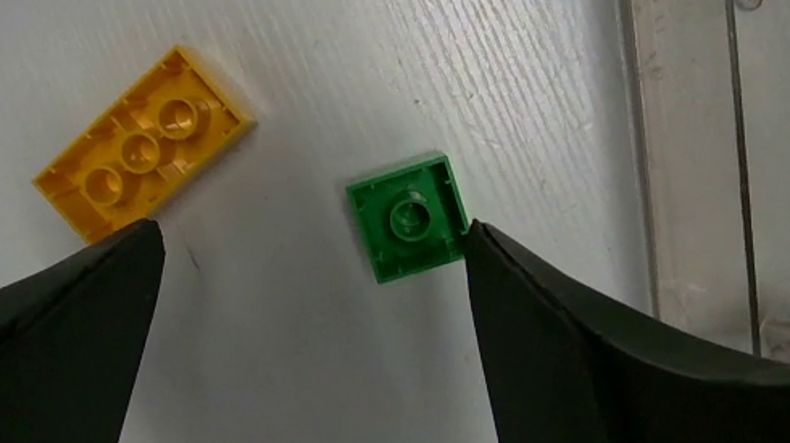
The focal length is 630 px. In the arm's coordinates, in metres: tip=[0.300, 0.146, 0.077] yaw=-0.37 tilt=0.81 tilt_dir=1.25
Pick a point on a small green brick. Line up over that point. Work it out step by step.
Small green brick: pixel (408, 210)
Spot straight below the gripper: (329, 202)
Gap right in the picture ≈ 0.025 m
Gap up in the picture ≈ 0.001 m
Picture right, in the arm's axes = (cos(yaw), sin(yaw)) = (cos(-0.37), sin(-0.37)) = (0.932, -0.362)
Picture up, in the arm's axes = (-sin(yaw), cos(yaw)) = (0.362, 0.932)
Move = gap right · picture right + gap up · picture up = 0.025 · (0.932, -0.362) + 0.001 · (0.362, 0.932) = (0.024, -0.008) m
New position = tip + move = (0.300, 0.146) + (0.024, -0.008) = (0.324, 0.138) m
Distance to move = √(0.024² + (-0.008)²) = 0.025 m
Lined up to begin with (within 0.02 m)? 0.025 ≥ 0.02, so no
